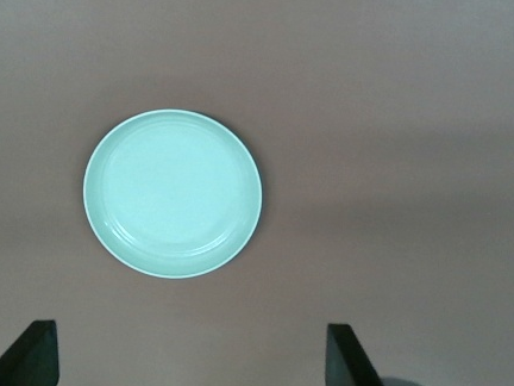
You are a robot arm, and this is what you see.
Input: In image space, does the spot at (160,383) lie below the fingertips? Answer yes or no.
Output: Yes
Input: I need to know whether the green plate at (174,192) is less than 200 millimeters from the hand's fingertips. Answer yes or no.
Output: No
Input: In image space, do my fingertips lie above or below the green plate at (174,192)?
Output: Below
